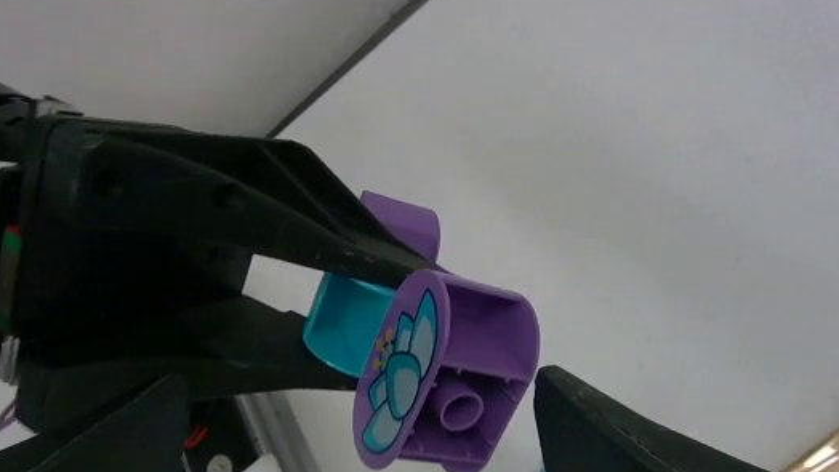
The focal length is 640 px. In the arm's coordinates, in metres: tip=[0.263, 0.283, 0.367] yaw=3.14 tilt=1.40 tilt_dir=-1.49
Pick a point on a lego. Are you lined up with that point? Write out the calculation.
Lego: pixel (452, 376)
Going straight down, the gripper lands at: (425, 426)
Error right in the picture ≈ 0.010 m
Error up in the picture ≈ 0.011 m
Picture right, in the arm's axes = (cos(yaw), sin(yaw)) = (cos(3.14), sin(3.14)) = (-1.000, 0.002)
Picture up, in the arm's axes = (-sin(yaw), cos(yaw)) = (-0.002, -1.000)
Move = error right × picture right + error up × picture up = 0.010 × (-1.000, 0.002) + 0.011 × (-0.002, -1.000) = (-0.010, -0.011) m
Target = tip + move = (0.263, 0.283) + (-0.010, -0.011) = (0.253, 0.272) m
Distance to move = √((-0.010)² + (-0.011)²) = 0.015 m
Lined up (within 0.02 m)? 0.015 < 0.02, so yes
